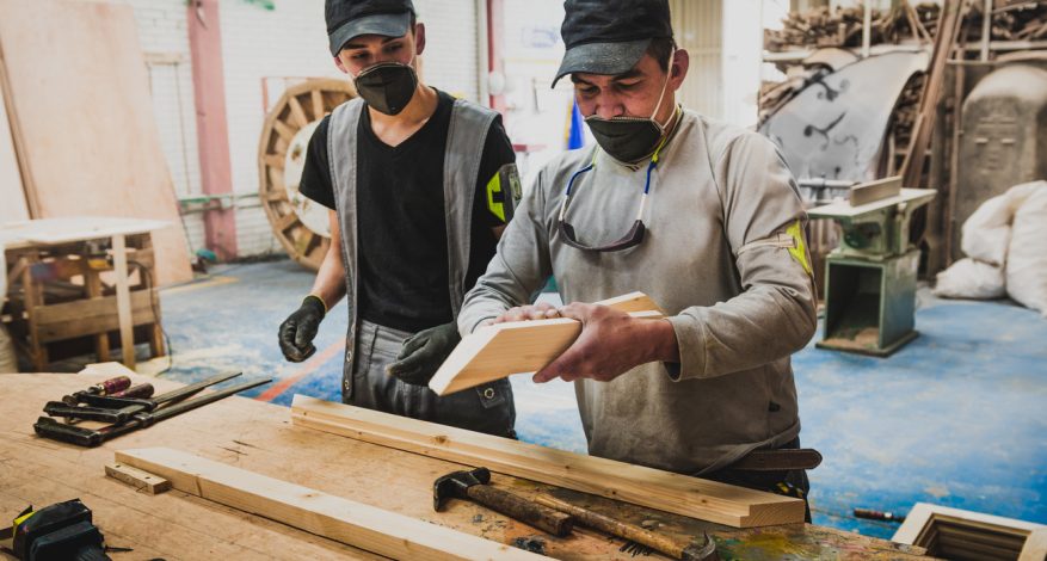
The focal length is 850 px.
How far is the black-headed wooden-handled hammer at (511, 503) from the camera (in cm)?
155.2
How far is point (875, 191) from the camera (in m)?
6.004
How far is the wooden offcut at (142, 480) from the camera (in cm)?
175.3
